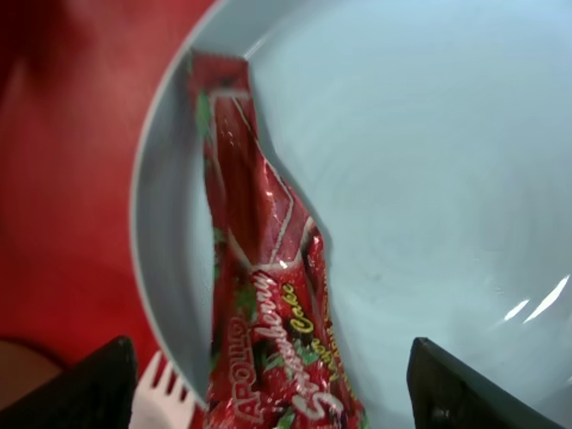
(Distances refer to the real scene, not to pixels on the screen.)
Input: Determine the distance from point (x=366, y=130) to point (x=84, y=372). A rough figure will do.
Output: 11 cm.
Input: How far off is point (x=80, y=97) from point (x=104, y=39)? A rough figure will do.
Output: 2 cm.
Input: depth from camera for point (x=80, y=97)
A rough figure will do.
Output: 14 cm.
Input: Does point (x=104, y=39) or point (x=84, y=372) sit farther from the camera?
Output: Point (x=104, y=39).
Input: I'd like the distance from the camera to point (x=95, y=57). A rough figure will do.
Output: 14 cm.
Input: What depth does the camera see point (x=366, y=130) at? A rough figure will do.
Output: 13 cm.
